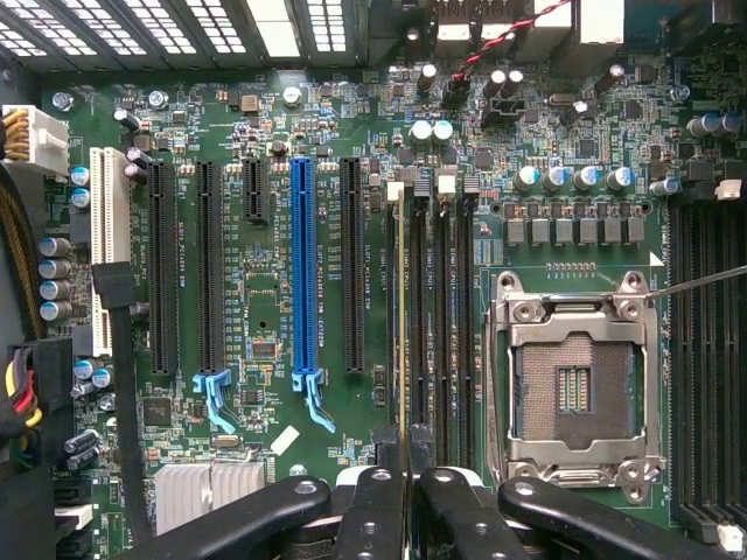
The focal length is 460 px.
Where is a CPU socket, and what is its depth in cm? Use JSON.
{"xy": [572, 358], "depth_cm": 19.9}
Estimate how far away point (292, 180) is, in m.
0.194
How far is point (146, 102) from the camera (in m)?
0.201
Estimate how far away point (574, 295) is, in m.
0.199
